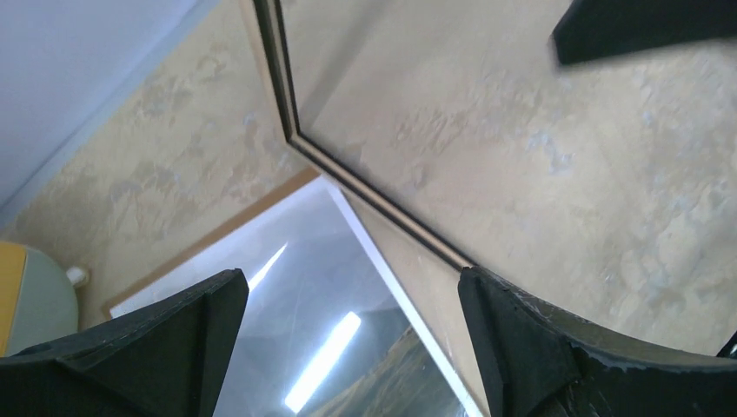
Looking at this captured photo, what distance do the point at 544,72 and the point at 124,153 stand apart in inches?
20.16

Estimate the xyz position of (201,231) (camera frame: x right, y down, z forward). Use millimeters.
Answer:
(-202, 23, 434)

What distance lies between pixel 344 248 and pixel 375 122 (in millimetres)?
151

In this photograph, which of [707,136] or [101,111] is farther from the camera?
[101,111]

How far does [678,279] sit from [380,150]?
1.154 feet

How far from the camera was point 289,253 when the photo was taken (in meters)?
0.422

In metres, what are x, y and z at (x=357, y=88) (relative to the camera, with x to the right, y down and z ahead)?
(-0.020, -0.147, 0.444)

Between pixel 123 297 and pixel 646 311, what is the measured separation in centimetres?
58.2

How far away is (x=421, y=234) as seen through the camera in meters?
0.418

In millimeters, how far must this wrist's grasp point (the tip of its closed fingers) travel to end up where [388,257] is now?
272

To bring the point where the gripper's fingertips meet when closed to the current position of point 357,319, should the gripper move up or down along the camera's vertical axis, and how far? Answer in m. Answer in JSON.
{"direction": "down", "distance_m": 0.092}

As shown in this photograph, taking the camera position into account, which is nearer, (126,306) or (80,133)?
(126,306)

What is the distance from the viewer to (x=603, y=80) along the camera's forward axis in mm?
427

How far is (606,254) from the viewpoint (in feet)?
1.325

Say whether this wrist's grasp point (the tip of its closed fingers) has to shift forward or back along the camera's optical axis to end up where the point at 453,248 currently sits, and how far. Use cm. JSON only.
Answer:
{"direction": "forward", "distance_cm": 26.6}

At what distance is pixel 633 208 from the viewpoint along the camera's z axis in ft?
1.338

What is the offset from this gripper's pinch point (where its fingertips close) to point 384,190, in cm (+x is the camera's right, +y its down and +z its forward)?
(2.0, -4.9, 27.9)

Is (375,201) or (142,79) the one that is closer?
(375,201)

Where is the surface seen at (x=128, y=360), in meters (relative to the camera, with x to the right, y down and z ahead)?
(-0.051, 0.031, 0.077)

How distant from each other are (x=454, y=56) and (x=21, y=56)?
456mm

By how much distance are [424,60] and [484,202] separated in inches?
7.21

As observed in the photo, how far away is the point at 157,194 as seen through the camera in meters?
0.443

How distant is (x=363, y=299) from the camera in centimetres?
41.0

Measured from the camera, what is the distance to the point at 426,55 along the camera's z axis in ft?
1.454

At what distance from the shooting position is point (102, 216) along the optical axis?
44.4 centimetres
